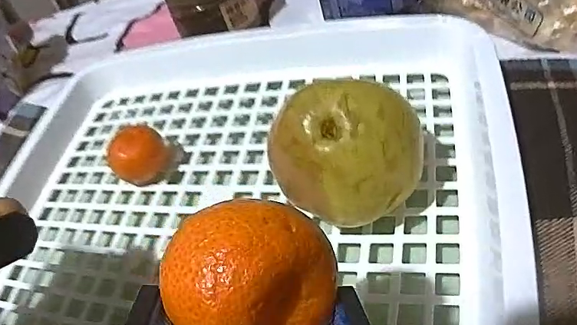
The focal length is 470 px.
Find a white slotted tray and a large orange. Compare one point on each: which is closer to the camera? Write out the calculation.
White slotted tray: at (443, 275), depth: about 19.3 cm
Large orange: at (247, 268), depth: about 9.9 cm
Comparison: 9.9 < 19.3
Closer: large orange
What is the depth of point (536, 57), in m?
0.271
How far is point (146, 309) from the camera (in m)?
0.107
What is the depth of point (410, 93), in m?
0.271
